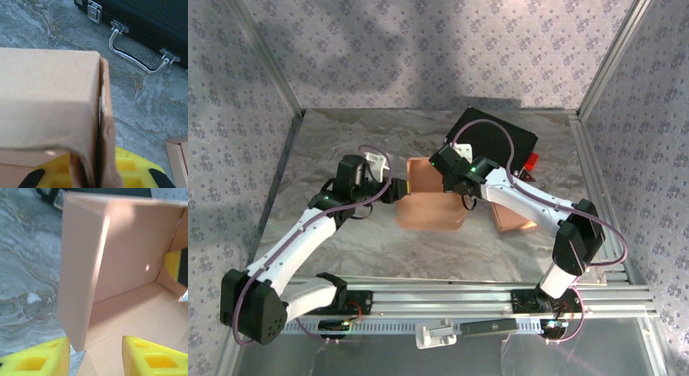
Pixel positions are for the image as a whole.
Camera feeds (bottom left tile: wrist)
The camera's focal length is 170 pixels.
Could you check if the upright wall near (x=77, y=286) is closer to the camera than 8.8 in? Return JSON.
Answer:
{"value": true}
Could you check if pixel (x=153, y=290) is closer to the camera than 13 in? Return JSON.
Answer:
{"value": true}
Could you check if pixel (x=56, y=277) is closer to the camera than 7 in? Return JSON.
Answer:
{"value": false}
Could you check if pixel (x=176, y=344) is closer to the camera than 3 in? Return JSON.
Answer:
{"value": false}
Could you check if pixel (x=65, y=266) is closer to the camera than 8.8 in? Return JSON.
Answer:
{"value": true}
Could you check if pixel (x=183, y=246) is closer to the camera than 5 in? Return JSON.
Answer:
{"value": false}
